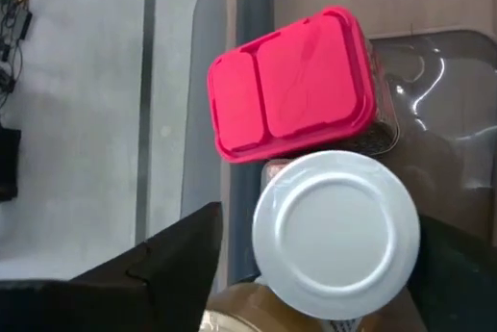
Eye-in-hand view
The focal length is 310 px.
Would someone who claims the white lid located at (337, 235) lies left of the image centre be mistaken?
yes
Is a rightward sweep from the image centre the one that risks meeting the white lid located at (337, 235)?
yes
